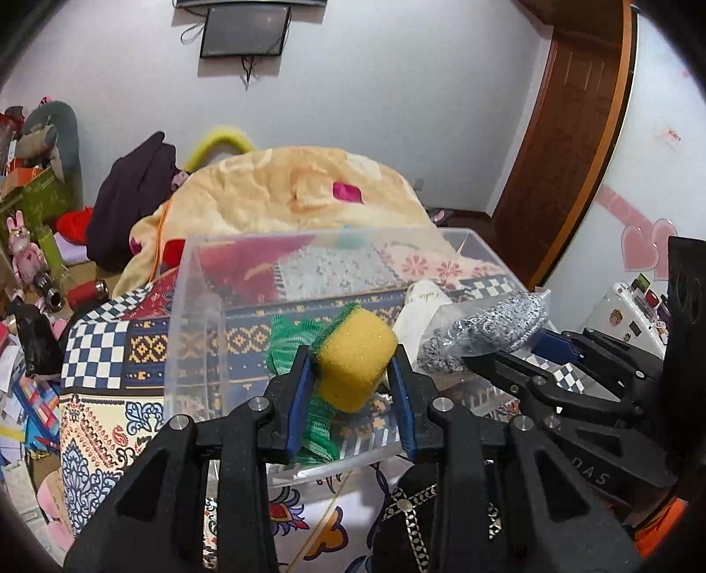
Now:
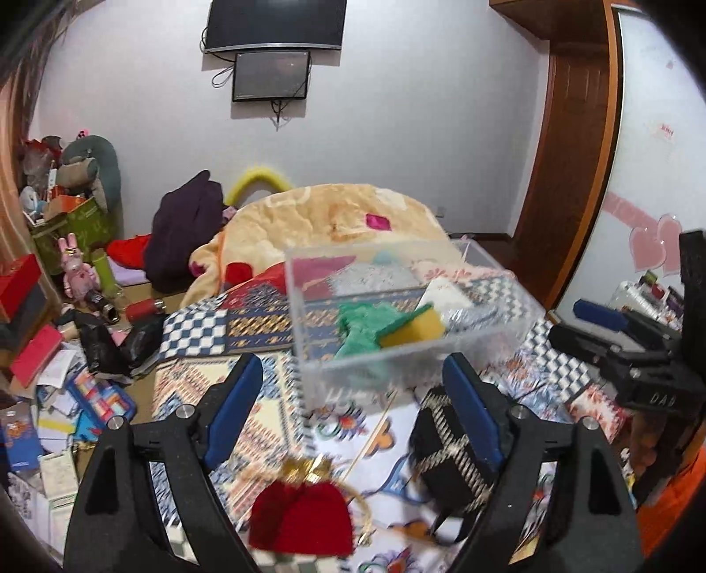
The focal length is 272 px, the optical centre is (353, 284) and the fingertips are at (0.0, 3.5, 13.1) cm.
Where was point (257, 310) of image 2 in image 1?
[166, 321]
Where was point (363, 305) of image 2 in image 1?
[306, 325]
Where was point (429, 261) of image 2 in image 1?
[407, 246]
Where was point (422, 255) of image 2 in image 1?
[398, 239]
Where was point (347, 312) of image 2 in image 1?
[278, 338]
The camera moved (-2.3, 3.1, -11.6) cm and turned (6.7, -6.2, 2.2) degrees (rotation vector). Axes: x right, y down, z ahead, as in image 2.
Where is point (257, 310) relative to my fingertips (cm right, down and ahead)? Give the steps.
Same point in image 1: (166, 321)
Lens distortion: too large to triangulate
Depth ≈ 32.3 cm
Right of the camera ≈ -12.1 cm
Down from the camera ≈ 3.2 cm
From the fingertips = (right, down, depth) − fingertips = (-12.1, 3.2, 32.3) − (0.0, 3.5, 13.1) = (-12.1, -0.3, 19.2) cm
Would the fingertips close on that exact spot? no
